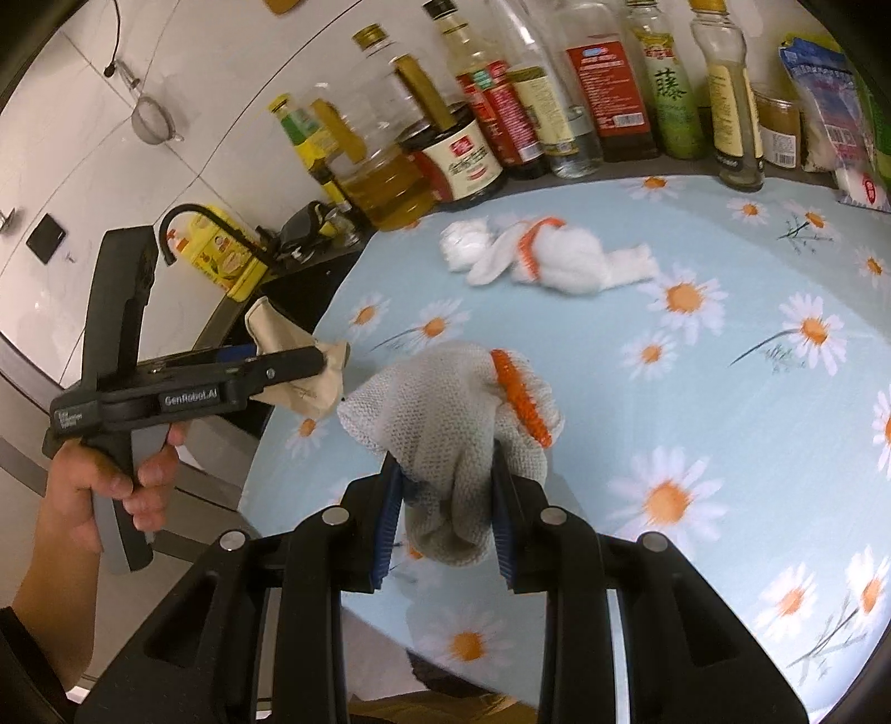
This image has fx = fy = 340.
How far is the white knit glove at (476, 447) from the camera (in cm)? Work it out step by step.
Actual span ≈ 5.6 cm
Edges: (404, 488), (556, 404)
Span in the image = sqrt((556 - 404)^2 + (488 - 404)^2) = 174 px
Distance from the camera = focal length * actual span / span in the image = 340 * 5.6 / 174 = 10.9 cm
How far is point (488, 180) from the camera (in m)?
0.353
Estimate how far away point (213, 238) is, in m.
0.603
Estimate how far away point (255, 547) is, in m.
0.064
